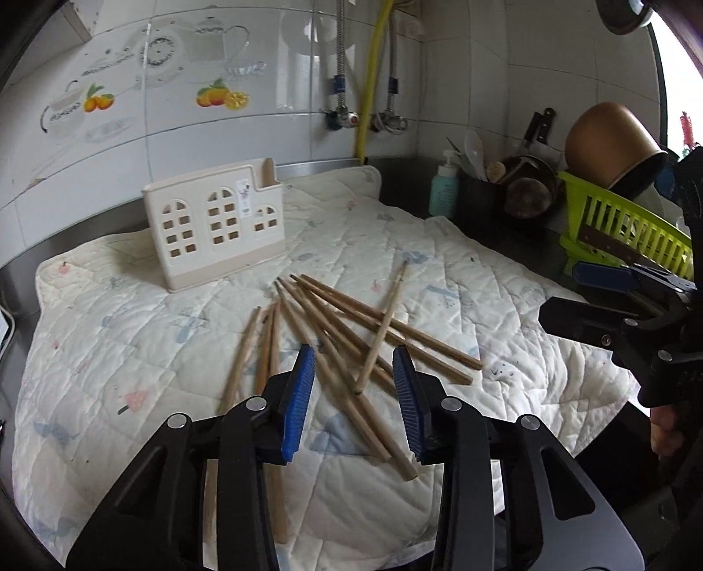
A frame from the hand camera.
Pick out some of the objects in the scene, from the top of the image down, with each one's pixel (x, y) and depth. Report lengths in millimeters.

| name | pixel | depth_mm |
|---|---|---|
| yellow hose | [363, 128] | 546 |
| teal pump bottle | [444, 189] | 555 |
| white plastic basket | [208, 225] | 301 |
| wooden chopstick | [355, 346] | 242 |
| wooden chopstick | [447, 350] | 236 |
| wooden chopstick | [274, 363] | 218 |
| wooden chopstick | [262, 374] | 208 |
| wooden chopstick | [458, 376] | 211 |
| wooden chopstick | [363, 377] | 202 |
| wooden chopstick | [350, 406] | 187 |

